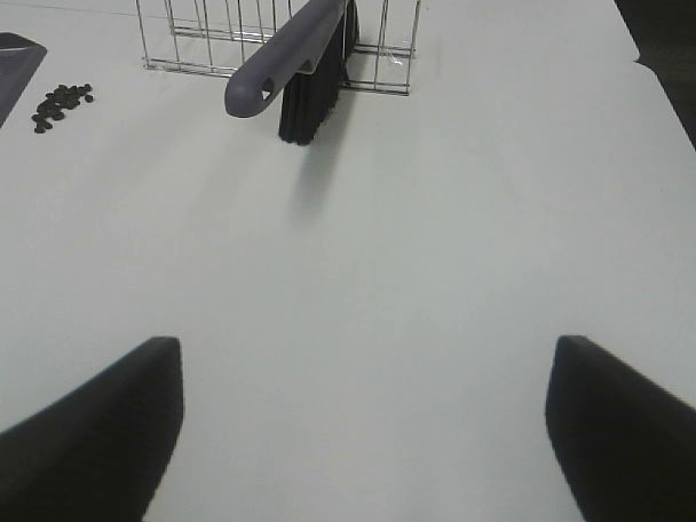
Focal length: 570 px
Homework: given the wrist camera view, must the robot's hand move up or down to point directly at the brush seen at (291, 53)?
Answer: up
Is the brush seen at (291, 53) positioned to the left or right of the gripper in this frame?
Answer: left
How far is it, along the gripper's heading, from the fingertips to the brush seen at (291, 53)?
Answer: 0.370 m
